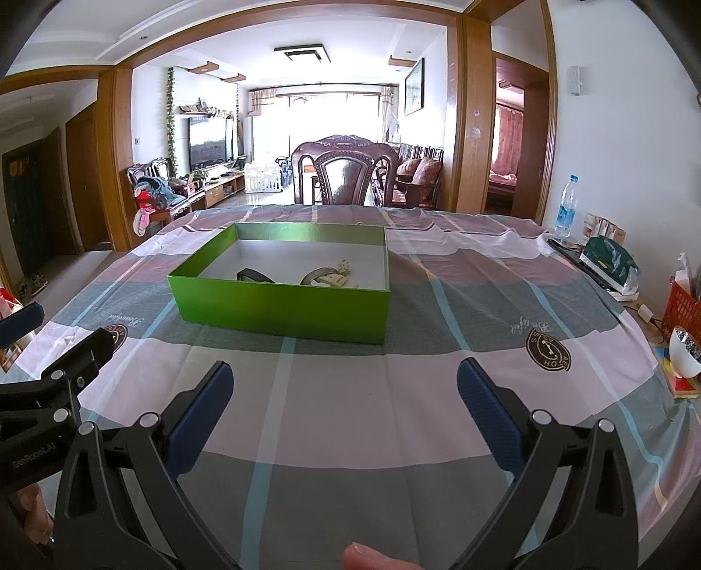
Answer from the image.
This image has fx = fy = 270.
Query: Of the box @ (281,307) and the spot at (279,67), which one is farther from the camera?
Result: The spot at (279,67).
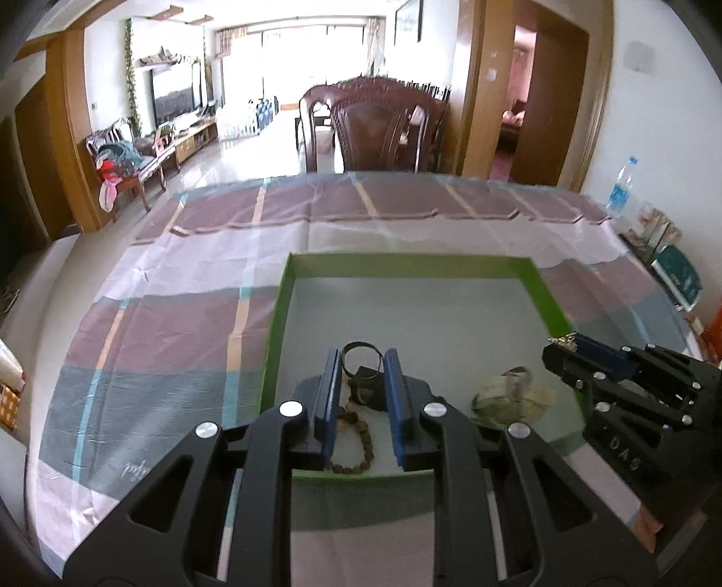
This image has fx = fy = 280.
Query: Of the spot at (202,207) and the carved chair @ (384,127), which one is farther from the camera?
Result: The carved chair @ (384,127).
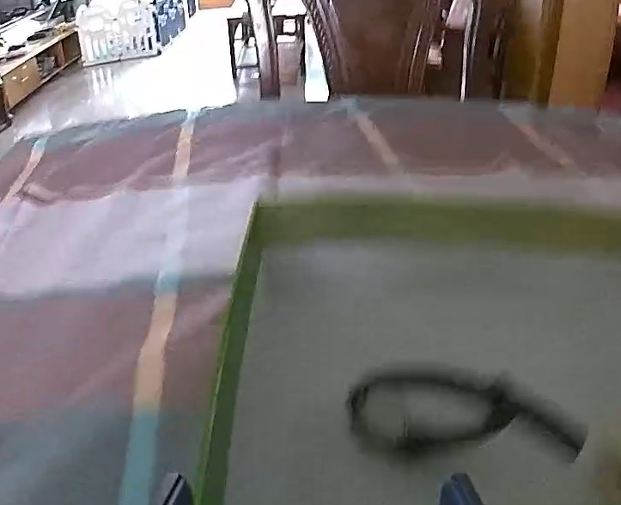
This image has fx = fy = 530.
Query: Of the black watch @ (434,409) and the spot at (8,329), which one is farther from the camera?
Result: The spot at (8,329).
